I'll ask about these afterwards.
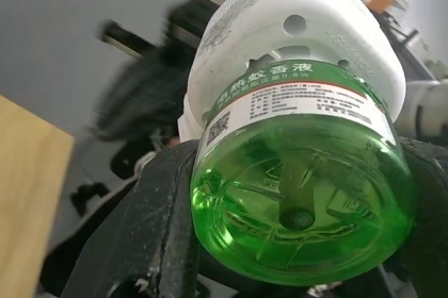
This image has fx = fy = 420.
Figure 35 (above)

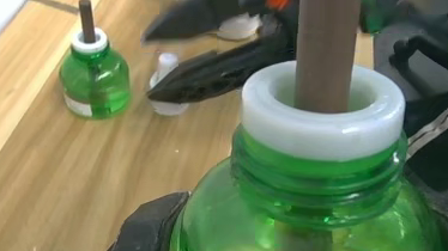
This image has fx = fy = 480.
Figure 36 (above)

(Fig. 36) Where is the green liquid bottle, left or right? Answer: left
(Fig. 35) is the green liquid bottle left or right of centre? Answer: right
